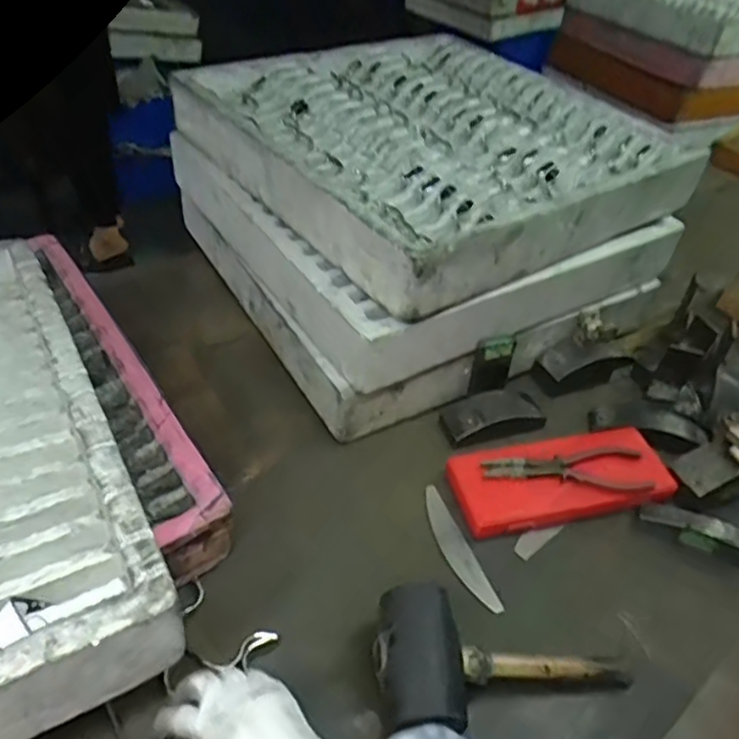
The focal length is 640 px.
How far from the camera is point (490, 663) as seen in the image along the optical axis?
559 mm

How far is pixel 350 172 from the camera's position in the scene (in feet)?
2.548

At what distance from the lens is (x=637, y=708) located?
22.86 inches

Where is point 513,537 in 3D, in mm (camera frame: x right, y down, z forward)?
(155, 181, 694)

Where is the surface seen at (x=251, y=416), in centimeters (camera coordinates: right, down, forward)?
(-15.9, 6.3, 86.6)

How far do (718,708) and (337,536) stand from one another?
39.4 centimetres

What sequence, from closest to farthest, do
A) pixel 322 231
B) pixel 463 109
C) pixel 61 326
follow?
pixel 61 326 < pixel 322 231 < pixel 463 109

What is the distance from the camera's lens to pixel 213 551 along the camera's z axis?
2.016ft

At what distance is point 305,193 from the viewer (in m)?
0.726

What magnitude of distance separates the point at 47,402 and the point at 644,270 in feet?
2.490

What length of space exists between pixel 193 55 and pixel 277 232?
2.039m

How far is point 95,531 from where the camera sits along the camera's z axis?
49.9cm

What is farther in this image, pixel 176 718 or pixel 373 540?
pixel 373 540

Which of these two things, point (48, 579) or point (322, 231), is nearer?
point (48, 579)

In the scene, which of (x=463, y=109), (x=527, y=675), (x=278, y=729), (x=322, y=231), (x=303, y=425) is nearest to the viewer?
(x=278, y=729)

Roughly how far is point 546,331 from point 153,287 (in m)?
0.560

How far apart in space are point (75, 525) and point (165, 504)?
0.377 feet

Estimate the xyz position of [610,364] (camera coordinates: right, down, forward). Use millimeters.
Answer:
(335, -6, 896)

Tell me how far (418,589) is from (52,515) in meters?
0.314

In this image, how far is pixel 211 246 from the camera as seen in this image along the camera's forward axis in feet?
3.241

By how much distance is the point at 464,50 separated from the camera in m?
1.042

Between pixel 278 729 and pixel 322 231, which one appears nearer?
pixel 278 729

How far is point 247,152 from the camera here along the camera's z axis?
0.799 m
